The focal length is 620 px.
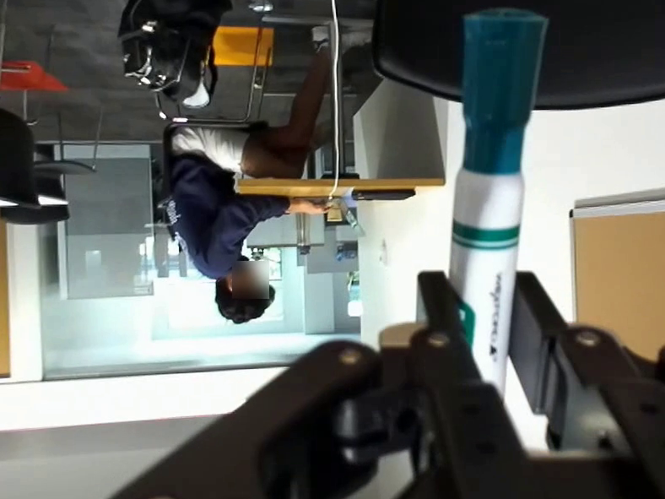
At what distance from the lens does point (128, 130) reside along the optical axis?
4992mm

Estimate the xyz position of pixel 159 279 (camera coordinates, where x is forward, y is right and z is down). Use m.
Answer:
(5.760, -1.580, 0.269)

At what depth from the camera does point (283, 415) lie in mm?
102

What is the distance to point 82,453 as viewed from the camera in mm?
3714

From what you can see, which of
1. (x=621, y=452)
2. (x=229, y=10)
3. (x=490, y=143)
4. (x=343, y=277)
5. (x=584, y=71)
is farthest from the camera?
(x=343, y=277)

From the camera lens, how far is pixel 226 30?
2.750 m

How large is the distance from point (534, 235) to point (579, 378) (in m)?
1.475

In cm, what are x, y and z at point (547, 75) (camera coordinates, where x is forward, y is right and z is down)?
(66.0, 23.3, -18.9)

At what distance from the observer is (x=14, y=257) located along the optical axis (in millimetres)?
5501

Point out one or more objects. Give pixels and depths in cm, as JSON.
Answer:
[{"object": "marker", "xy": [487, 215], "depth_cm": 14.5}, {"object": "desk", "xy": [358, 183], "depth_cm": 226.0}, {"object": "person", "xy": [206, 215], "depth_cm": 264.3}]

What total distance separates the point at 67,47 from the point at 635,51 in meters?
2.887

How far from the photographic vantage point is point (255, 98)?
3504 mm

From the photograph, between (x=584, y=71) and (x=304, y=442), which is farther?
(x=584, y=71)

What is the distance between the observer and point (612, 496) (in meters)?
0.086

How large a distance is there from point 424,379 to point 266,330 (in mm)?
5835

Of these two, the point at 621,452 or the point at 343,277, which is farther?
the point at 343,277

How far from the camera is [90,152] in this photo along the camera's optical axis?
5.482 m

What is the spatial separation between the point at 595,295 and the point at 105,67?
9.419 feet
